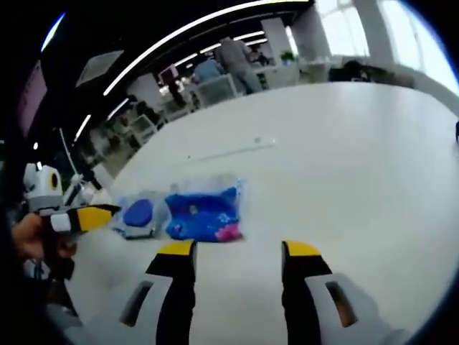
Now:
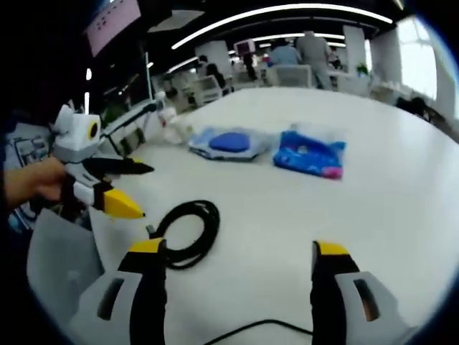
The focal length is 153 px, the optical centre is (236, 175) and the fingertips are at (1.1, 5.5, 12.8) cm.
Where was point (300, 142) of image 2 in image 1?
[188, 202]
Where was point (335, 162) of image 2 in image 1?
[230, 216]
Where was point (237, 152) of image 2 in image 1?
[143, 226]
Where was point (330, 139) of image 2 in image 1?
[221, 186]
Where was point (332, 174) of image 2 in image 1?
[227, 236]
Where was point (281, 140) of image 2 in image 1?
[169, 206]
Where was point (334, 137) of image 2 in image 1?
[225, 182]
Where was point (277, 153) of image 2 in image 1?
[170, 222]
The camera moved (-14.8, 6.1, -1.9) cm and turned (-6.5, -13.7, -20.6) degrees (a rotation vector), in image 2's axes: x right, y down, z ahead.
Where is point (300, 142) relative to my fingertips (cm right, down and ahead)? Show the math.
In image 1: (188, 202)
Lens distortion: too large to triangulate
Depth ~ 26.9 cm
Right of the camera ~ 12.3 cm
Down from the camera ~ -6.3 cm
Offset = (right, down, depth) - fingertips = (12.3, -6.3, 26.9) - (1.1, 5.5, 12.8) = (11.2, -11.8, 14.1) cm
Is that point where the fingertips would close? no
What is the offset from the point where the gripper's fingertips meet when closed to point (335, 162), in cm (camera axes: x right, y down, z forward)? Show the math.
In image 1: (230, 216)
Lens distortion: too large to triangulate
Depth ~ 22.8 cm
Right of the camera ~ 17.5 cm
Down from the camera ~ -2.4 cm
Offset = (right, down, depth) - fingertips = (17.5, -2.4, 22.8) - (1.1, 5.5, 12.8) = (16.4, -7.9, 10.0) cm
Is that point where the fingertips would close? no
